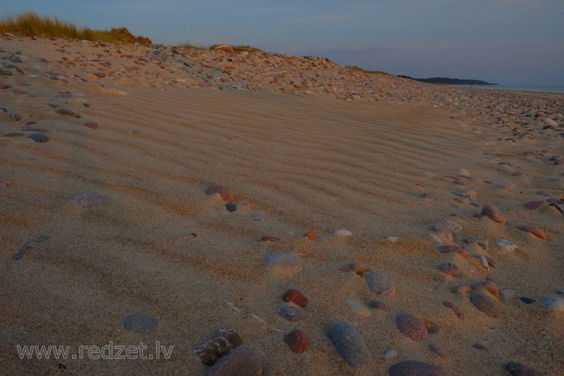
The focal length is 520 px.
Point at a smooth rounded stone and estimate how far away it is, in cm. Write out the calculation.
Location: (217, 345)
Endpoints: (198, 356), (238, 333)
Span in pixels = sqrt((238 - 198)**2 + (356 - 333)**2) = 46 px
Actual span ~ 8.0 cm
Distance = focal length * actual span / span in pixels = 520 * 8.0 / 46 = 90.4 cm
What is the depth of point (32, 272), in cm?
95.2
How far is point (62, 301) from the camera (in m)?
0.930
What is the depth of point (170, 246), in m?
1.008
